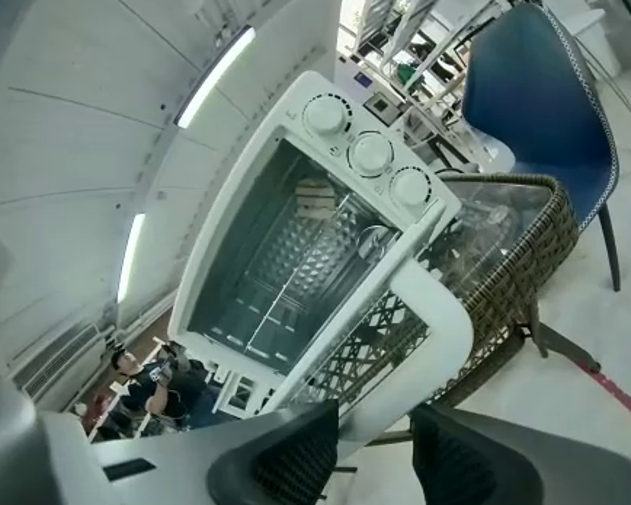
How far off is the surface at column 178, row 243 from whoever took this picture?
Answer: About 165.7 inches.
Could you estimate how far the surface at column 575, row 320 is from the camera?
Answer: I'd say 14.6 inches.
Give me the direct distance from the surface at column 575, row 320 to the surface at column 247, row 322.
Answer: Approximately 38.2 inches.
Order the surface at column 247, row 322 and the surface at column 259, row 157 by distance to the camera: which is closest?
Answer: It looks like the surface at column 259, row 157 is nearer.
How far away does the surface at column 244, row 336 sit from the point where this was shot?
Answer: The camera is 15.4 inches from the surface at column 244, row 336.
